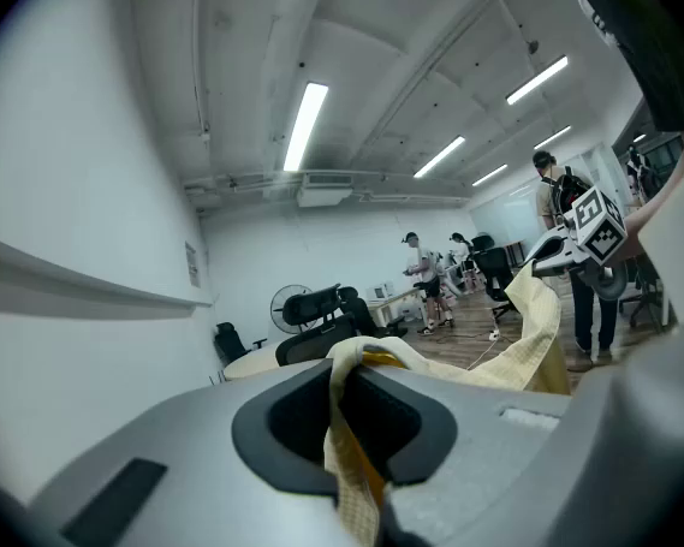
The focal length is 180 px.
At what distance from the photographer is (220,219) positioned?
111.41 inches

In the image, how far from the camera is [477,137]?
3324 millimetres

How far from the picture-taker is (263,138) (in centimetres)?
196.1

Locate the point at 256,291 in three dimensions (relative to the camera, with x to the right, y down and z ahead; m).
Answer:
(-1.436, 0.314, 2.897)

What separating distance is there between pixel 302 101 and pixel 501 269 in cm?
295.8

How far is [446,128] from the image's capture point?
2.949 m

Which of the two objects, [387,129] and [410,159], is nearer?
[387,129]

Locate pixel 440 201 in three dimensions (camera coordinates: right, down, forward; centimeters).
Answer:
(335.8, -242.6, 547.1)

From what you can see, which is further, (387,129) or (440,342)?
(387,129)

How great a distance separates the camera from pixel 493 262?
1.992 m

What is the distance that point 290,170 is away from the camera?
2.150 m

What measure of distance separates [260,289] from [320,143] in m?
2.633

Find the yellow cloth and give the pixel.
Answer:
(352,451)

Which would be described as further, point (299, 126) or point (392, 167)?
point (392, 167)

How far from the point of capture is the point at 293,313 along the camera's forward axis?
2.747 ft

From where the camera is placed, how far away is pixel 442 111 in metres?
2.473

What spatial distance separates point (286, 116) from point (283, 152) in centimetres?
63.4

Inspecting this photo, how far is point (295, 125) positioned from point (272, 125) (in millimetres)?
592
